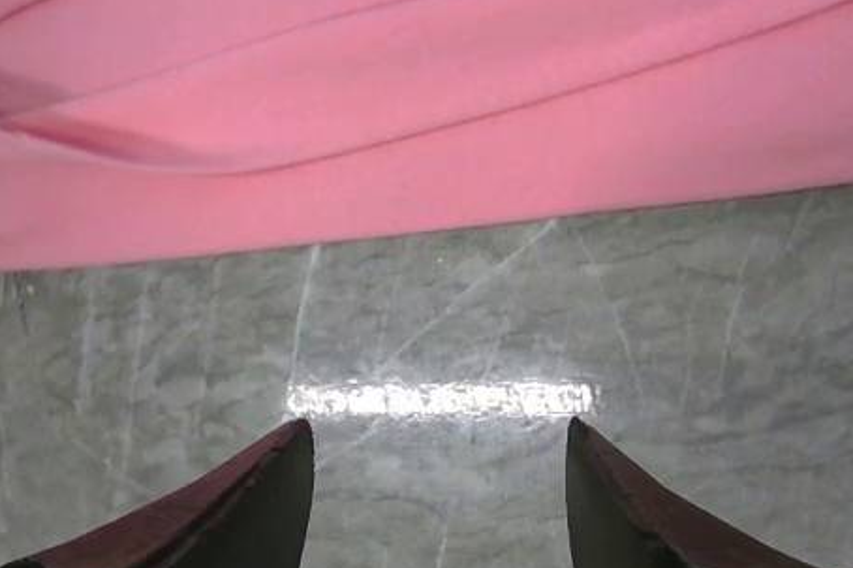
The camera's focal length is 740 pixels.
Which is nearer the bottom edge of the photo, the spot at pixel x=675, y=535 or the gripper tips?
The spot at pixel x=675, y=535.

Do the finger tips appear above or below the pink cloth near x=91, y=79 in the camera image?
Below.

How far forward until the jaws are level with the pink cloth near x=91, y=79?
18.0cm.

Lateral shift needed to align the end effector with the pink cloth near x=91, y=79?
Left by 14.0cm.

